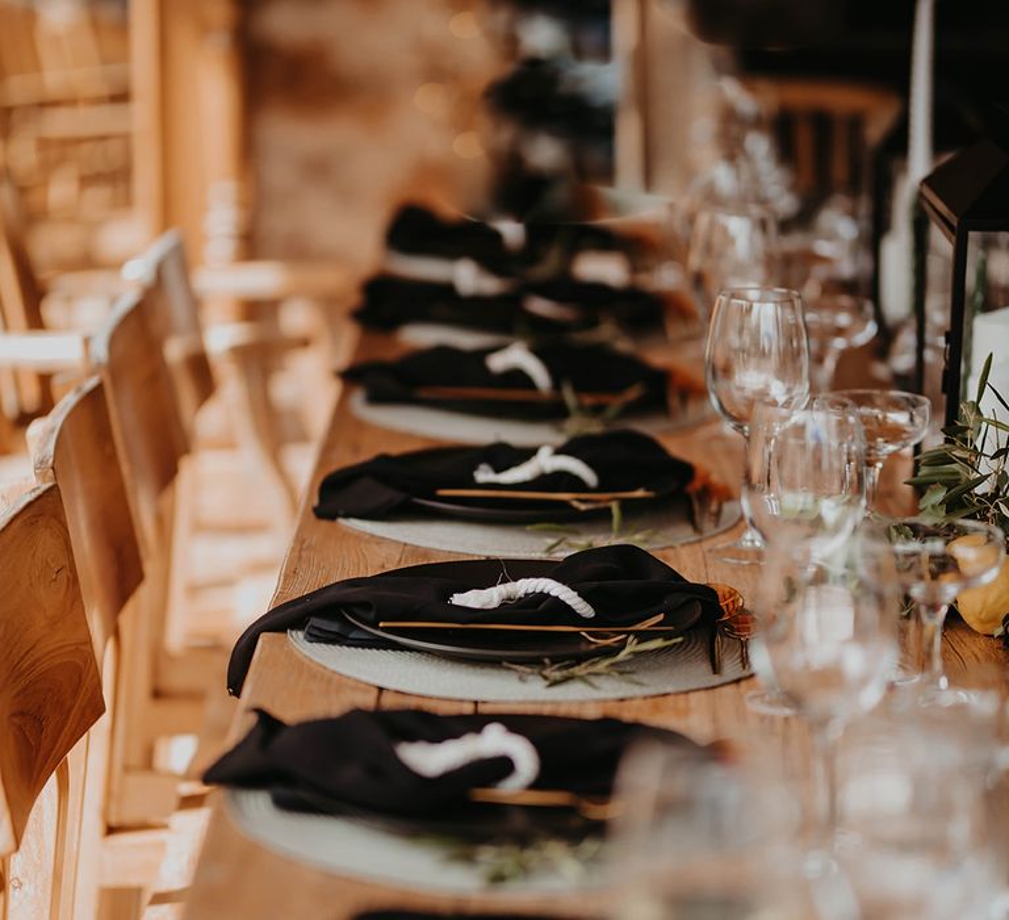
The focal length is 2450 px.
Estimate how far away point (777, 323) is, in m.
2.150
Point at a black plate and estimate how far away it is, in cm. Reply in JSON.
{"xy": [532, 509], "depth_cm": 226.6}
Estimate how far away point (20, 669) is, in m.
2.037
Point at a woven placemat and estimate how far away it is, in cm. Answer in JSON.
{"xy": [528, 689], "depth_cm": 184.8}
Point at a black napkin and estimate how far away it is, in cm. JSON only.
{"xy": [389, 785], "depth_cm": 162.4}
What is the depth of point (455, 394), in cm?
272.9
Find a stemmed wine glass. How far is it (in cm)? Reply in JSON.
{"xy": [827, 643], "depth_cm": 161.5}
